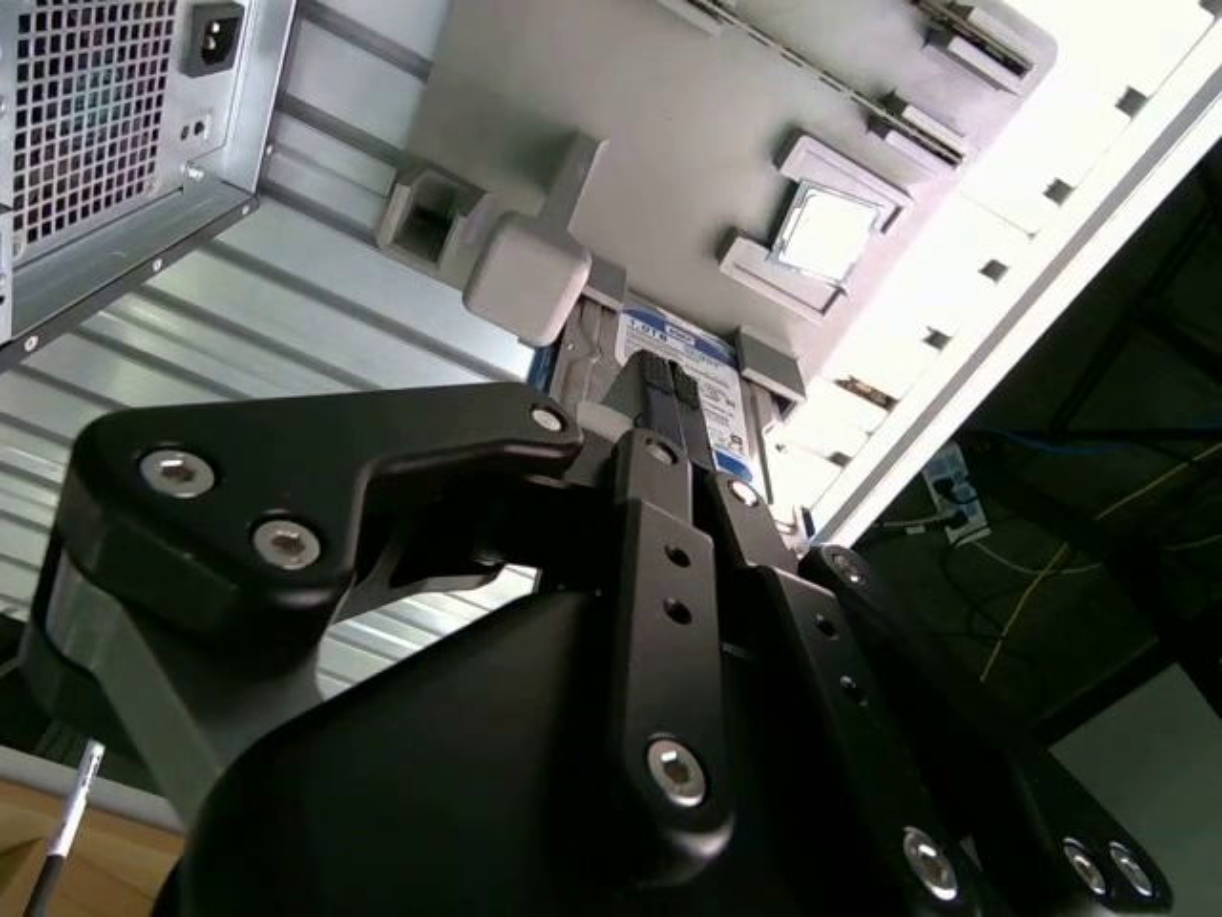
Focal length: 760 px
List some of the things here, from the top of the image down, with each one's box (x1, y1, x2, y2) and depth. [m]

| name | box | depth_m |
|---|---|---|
| metal power supply | [0, 0, 294, 369] | 0.251 |
| white power strip | [922, 441, 991, 544] | 1.308 |

